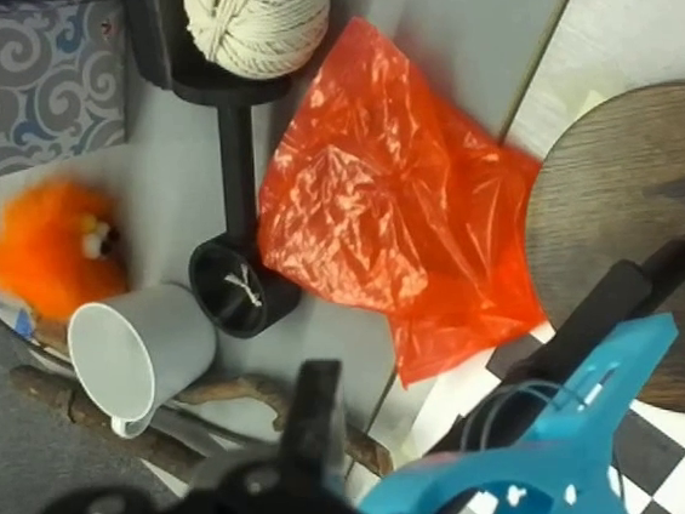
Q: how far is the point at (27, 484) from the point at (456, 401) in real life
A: It comes to 2369 mm.
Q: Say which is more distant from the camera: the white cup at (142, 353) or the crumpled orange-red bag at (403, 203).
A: The white cup sits farther back.
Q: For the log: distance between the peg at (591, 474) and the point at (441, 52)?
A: 319 mm or so.
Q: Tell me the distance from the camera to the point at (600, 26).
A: 444 mm or so.
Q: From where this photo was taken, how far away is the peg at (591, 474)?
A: Close to 230 mm.
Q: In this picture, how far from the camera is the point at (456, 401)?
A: Around 564 mm.
